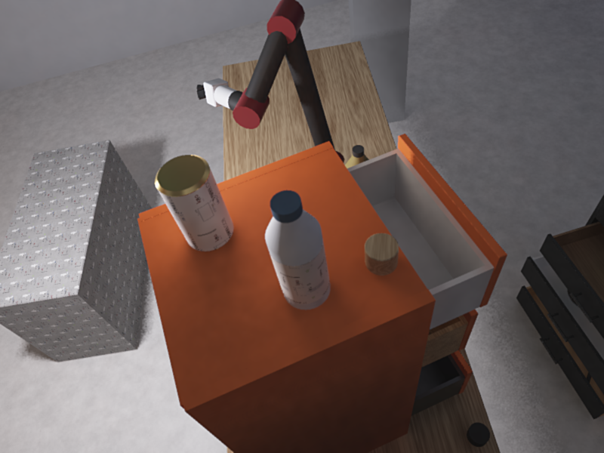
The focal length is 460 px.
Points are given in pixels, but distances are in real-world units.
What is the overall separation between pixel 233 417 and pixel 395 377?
261 millimetres

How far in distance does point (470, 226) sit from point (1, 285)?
1842 mm

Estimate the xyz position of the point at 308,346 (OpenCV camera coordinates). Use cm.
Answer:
(0.7, 13.6, 52.4)

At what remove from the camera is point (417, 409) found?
1.033 metres

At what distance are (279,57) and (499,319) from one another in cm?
154.1

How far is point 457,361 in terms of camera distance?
3.241ft

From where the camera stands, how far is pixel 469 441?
1.021 m

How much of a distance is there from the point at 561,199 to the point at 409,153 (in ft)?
6.586

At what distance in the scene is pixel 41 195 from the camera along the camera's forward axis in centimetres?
208.3

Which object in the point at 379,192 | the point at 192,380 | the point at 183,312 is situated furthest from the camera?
the point at 379,192

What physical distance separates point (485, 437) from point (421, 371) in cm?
18.8

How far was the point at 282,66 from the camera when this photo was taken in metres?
1.954

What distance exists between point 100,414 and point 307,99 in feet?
5.423

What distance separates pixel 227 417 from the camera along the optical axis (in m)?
0.558

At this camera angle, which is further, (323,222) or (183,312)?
(323,222)

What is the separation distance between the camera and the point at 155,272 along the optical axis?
24.12 inches

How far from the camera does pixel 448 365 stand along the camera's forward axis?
103.4 cm

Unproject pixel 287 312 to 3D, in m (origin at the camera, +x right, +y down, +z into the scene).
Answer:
(-0.018, 0.102, 0.554)

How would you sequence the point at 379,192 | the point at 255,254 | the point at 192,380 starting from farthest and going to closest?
1. the point at 379,192
2. the point at 255,254
3. the point at 192,380

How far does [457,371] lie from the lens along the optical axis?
3.253ft

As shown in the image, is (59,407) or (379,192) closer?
(379,192)

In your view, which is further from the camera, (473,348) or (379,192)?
(473,348)

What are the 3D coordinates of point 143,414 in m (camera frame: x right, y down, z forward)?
(-0.679, 0.802, 1.987)
